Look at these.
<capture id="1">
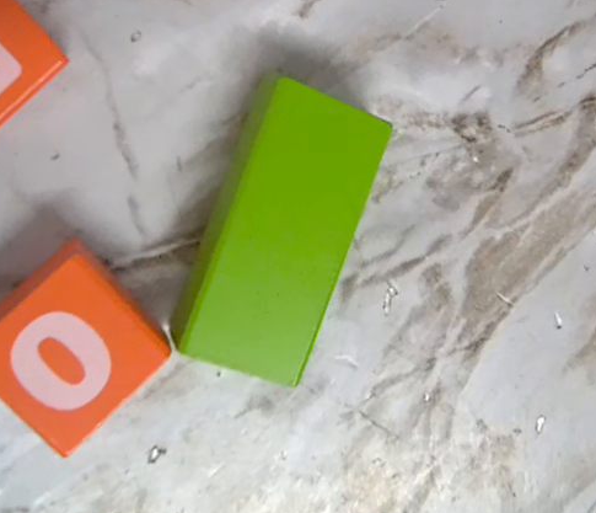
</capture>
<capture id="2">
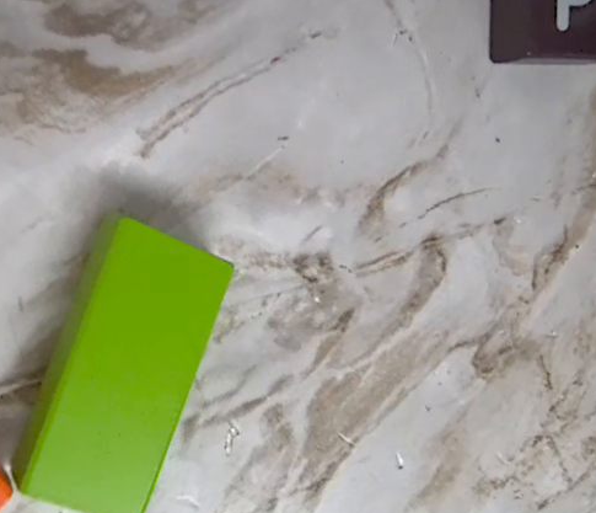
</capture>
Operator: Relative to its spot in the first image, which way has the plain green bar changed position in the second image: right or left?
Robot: Left
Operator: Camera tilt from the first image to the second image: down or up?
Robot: Up
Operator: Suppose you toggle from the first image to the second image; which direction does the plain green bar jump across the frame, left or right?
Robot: Left
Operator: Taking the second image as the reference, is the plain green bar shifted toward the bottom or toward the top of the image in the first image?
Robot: Toward the top
